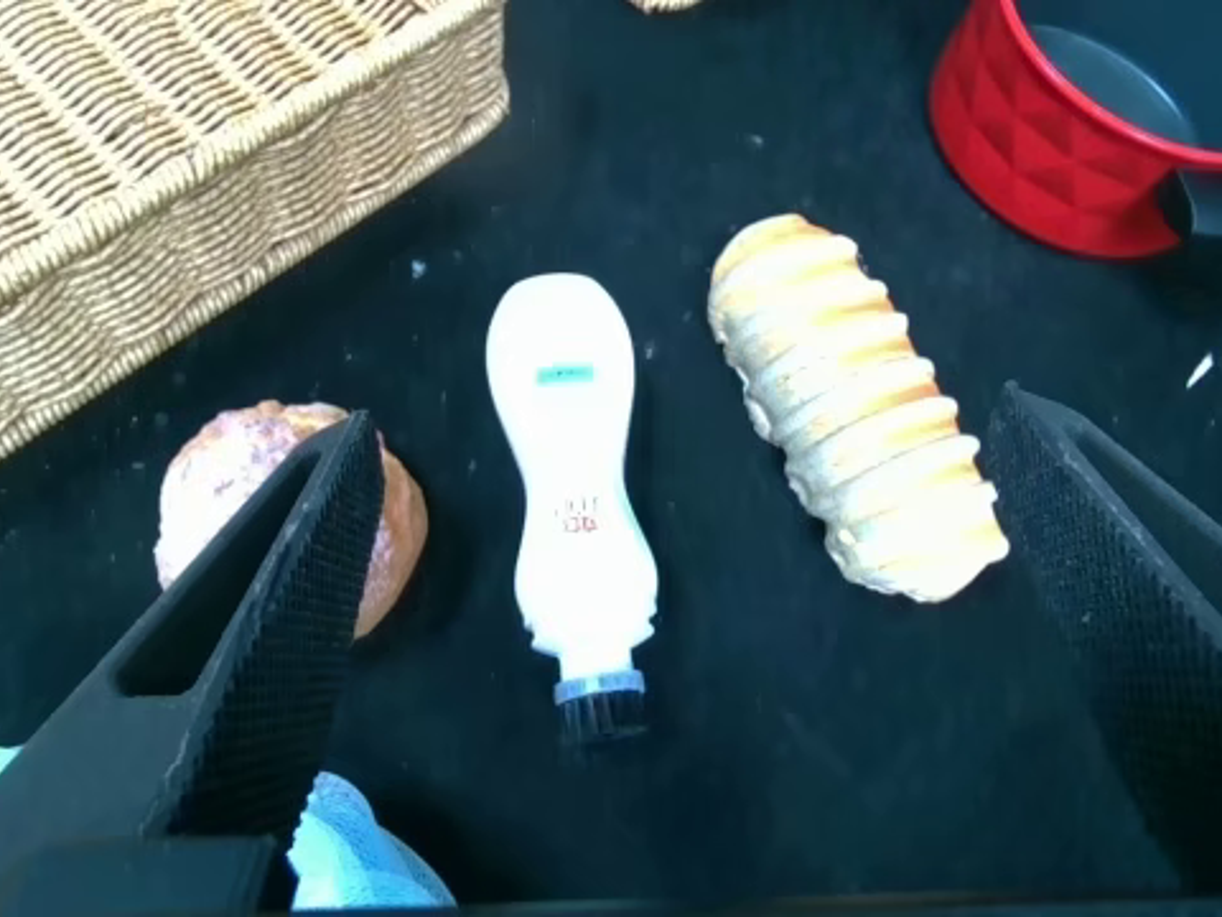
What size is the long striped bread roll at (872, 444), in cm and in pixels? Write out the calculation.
Actual size ≈ 14.3 cm
Edge pixels: (746, 231), (957, 588)
Size in pixels = √((957 − 746)² + (588 − 231)²) = 415 px
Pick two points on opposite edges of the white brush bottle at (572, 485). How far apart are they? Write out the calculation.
Actual size ≈ 14.6 cm
Edge pixels: (551, 277), (599, 738)
Size in pixels = √((599 − 551)² + (738 − 277)²) = 463 px
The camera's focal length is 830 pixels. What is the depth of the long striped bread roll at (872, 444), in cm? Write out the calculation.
Distance from the camera = focal length × actual size / size in pixels = 830 × 14.3 / 415 = 28.6 cm
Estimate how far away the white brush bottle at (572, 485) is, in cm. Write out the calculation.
Distance from the camera = focal length × actual size / size in pixels = 830 × 14.6 / 463 = 26.2 cm
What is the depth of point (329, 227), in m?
0.30
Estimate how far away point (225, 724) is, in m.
0.07
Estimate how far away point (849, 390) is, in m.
0.27
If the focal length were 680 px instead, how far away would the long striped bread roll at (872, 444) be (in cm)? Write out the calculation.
Distance from the camera = focal length × actual size / size in pixels = 680 × 14.3 / 415 = 23.4 cm
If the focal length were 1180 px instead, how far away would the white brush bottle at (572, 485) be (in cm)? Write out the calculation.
Distance from the camera = focal length × actual size / size in pixels = 1180 × 14.6 / 463 = 37.2 cm
